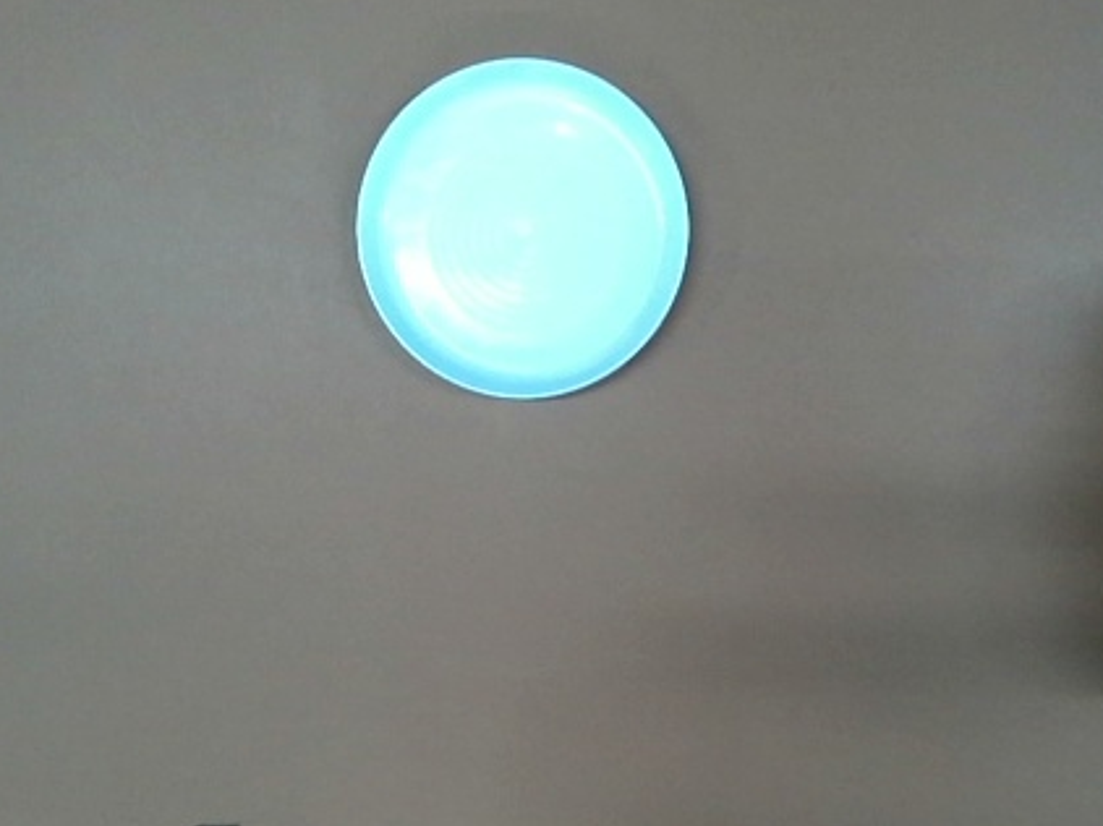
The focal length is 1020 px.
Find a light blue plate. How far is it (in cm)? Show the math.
Pixel: (524, 226)
Opposite edges: (524, 58), (524, 398)
Apparent size = 398 - 58 = 340 px
Actual size: about 18.5 cm
Distance from the camera = focal length * actual size / apparent size = 1020 * 18.5 / 340 = 55.5 cm
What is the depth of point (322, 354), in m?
0.59
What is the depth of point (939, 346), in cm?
58.7
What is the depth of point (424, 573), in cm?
60.7
